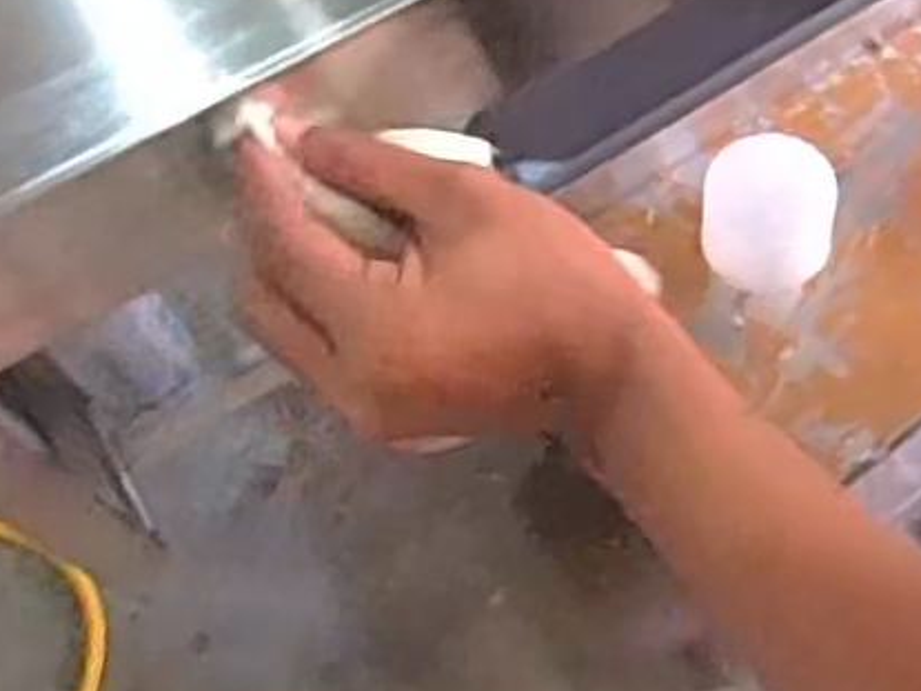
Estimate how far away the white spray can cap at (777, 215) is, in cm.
68.9
